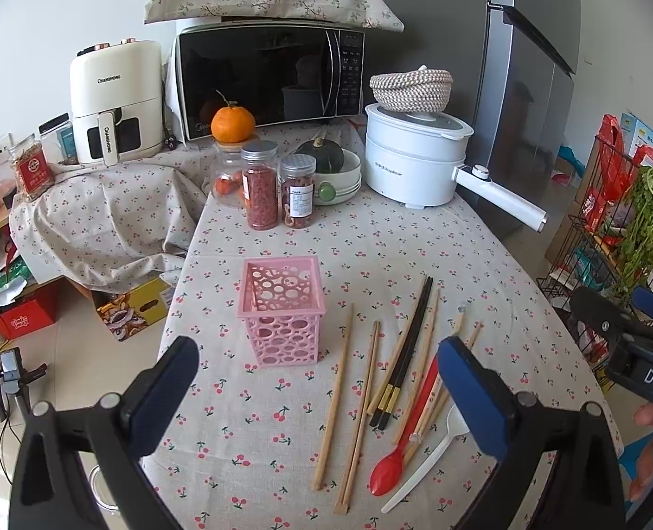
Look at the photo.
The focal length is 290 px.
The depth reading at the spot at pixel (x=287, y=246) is 0.462 m.
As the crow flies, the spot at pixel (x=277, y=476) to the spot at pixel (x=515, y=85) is 0.864 m.
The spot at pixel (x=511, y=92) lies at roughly 0.488 m from the camera.
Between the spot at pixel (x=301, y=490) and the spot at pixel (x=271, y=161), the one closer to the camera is the spot at pixel (x=301, y=490).
